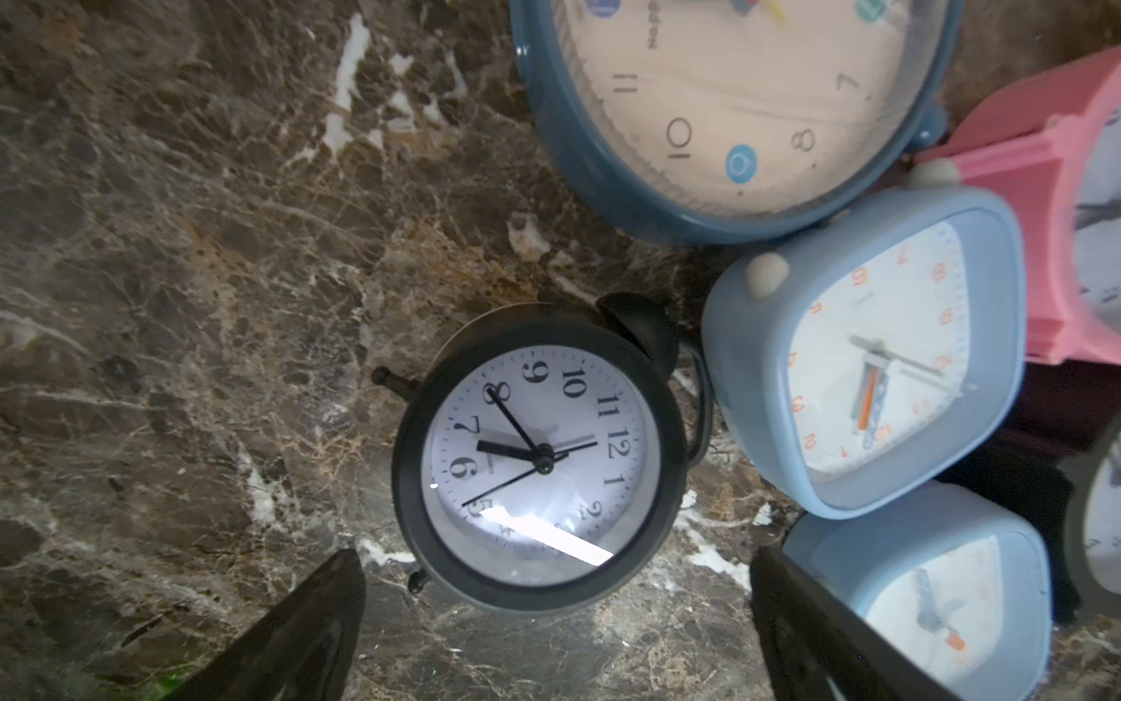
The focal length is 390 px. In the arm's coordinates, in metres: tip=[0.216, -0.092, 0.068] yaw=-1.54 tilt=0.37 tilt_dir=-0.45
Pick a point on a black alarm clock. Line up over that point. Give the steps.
Black alarm clock: at (543, 456)
Spot straight below the gripper: (541, 515)
Offset right in the image ≈ 0.001 m
Offset up in the image ≈ 0.017 m
Image right, in the arm's axes = (cos(yaw), sin(yaw)) = (cos(-1.54), sin(-1.54)) = (0.031, -1.000)
Image up, in the arm's axes = (-sin(yaw), cos(yaw)) = (1.000, 0.031)
Move = offset right × image right + offset up × image up = 0.001 × (0.031, -1.000) + 0.017 × (1.000, 0.031) = (0.017, 0.000) m
Target = tip + move = (0.216, -0.092) + (0.017, 0.000) = (0.233, -0.092) m
Length of the move = √(0.017² + 0.000²) = 0.017 m
Already lined up (within 0.02 m)? 0.017 < 0.02, so yes
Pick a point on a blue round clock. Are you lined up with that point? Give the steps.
Blue round clock: at (721, 118)
Spot straight below the gripper: (541, 515)
Offset right in the image ≈ 0.054 m
Offset up in the image ≈ 0.109 m
Image right, in the arm's axes = (cos(yaw), sin(yaw)) = (cos(-1.54), sin(-1.54)) = (0.031, -1.000)
Image up, in the arm's axes = (-sin(yaw), cos(yaw)) = (1.000, 0.031)
Move = offset right × image right + offset up × image up = 0.054 × (0.031, -1.000) + 0.109 × (1.000, 0.031) = (0.111, -0.051) m
Target = tip + move = (0.216, -0.092) + (0.111, -0.051) = (0.327, -0.143) m
Length of the move = √(0.111² + (-0.051)²) = 0.122 m
Lined up (within 0.02 m)? 0.122 ≥ 0.02, so no
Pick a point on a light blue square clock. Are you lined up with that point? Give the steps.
Light blue square clock: at (862, 329)
Spot straight below the gripper: (541, 515)
Offset right in the image ≈ 0.105 m
Offset up in the image ≈ 0.051 m
Image right, in the arm's axes = (cos(yaw), sin(yaw)) = (cos(-1.54), sin(-1.54)) = (0.031, -1.000)
Image up, in the arm's axes = (-sin(yaw), cos(yaw)) = (1.000, 0.031)
Move = offset right × image right + offset up × image up = 0.105 × (0.031, -1.000) + 0.051 × (1.000, 0.031) = (0.054, -0.103) m
Target = tip + move = (0.216, -0.092) + (0.054, -0.103) = (0.270, -0.195) m
Length of the move = √(0.054² + (-0.103)²) = 0.116 m
Lined up (within 0.02 m)? 0.116 ≥ 0.02, so no
